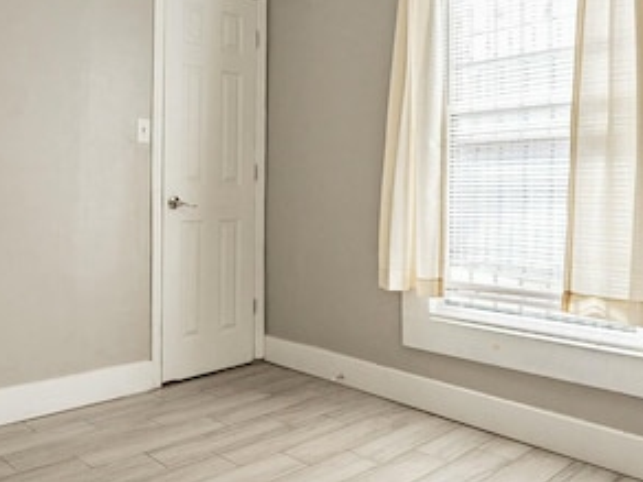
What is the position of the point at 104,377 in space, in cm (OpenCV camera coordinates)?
(-116, 72, 318)

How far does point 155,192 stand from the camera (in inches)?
132

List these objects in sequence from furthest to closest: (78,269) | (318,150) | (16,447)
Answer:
(318,150), (78,269), (16,447)

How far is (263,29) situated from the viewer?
384 centimetres

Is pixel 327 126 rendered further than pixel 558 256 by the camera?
Yes

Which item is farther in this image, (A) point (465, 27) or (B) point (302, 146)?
(B) point (302, 146)

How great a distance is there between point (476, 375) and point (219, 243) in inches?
65.9

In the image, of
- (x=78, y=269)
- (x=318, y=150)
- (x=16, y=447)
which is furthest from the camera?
(x=318, y=150)

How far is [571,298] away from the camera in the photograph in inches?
100

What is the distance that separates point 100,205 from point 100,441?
118 cm

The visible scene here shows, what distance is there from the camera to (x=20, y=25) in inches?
107

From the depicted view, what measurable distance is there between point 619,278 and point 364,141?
1.51 metres

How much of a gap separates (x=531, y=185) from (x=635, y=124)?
0.50 meters

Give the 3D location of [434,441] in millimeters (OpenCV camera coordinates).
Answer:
(491, 883, 2830)

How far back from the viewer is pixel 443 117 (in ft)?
9.76

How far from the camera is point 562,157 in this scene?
263cm

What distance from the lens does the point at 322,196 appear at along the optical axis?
3.65 meters

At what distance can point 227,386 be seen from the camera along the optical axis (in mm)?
3506

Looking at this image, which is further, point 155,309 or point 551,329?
point 155,309

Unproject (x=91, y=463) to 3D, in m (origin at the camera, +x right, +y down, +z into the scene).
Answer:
(-0.94, 0.89, 2.44)

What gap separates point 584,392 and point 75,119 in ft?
8.77

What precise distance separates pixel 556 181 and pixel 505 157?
0.26 meters

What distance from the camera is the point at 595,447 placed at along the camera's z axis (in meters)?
2.64
